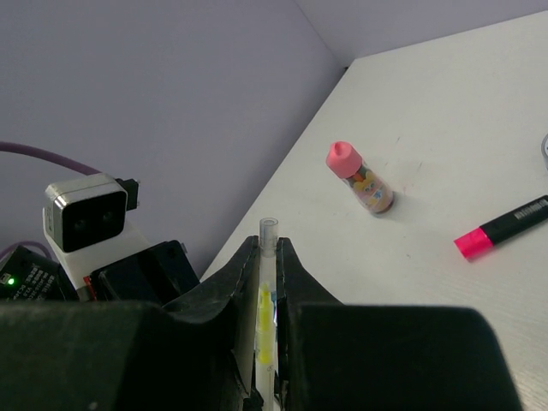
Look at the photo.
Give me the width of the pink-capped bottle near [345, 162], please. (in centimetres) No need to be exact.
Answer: 4cm.
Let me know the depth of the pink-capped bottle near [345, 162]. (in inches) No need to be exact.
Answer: 17in.
